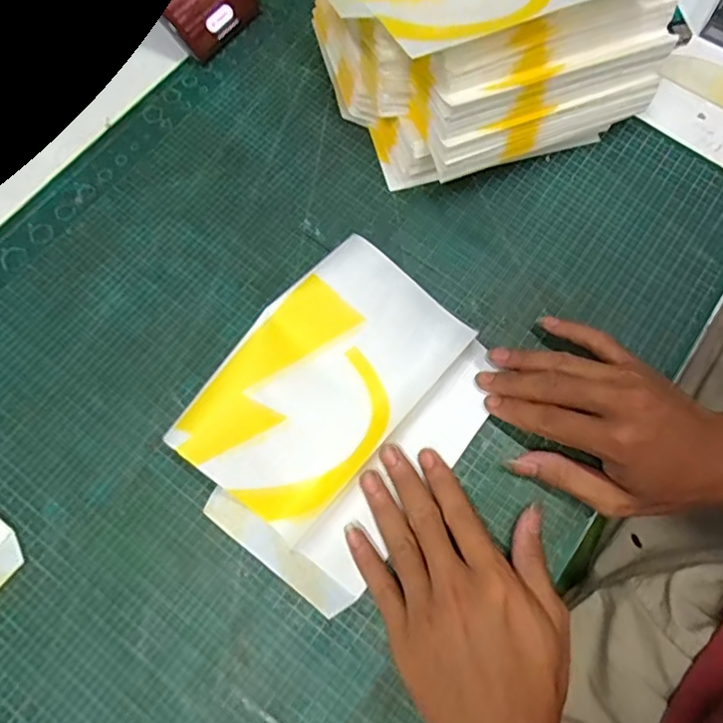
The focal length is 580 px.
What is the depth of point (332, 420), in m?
0.34
